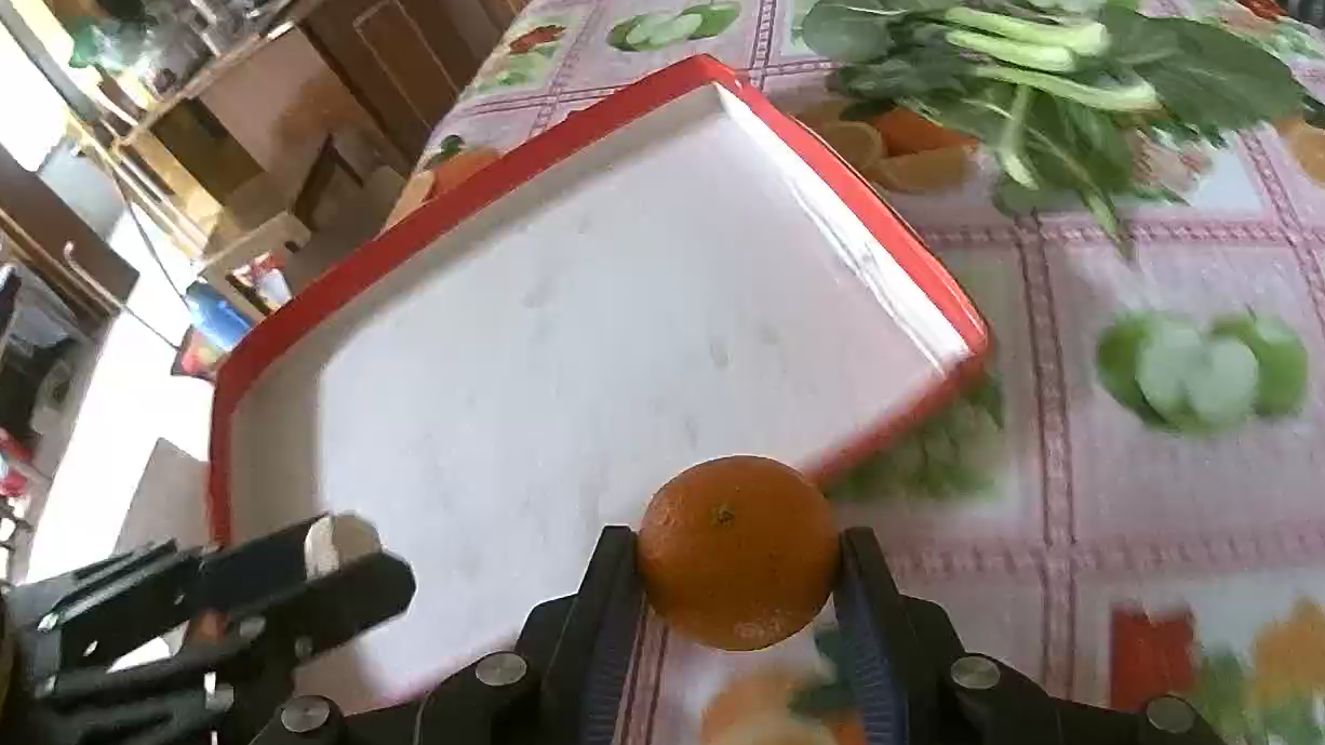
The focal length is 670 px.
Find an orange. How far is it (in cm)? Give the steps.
Position in the image: (737, 539)
Opposite edges: (638, 552), (838, 552)
Size in pixels = 838 - 638 = 200 px
Actual size ≈ 3.5 cm
Distance = focal length × actual size / size in pixels = 670 × 3.5 / 200 = 11.7 cm
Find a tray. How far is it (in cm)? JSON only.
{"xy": [666, 284], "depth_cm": 25.3}
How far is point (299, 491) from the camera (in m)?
0.244
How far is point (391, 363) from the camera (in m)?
0.270
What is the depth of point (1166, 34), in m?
0.248
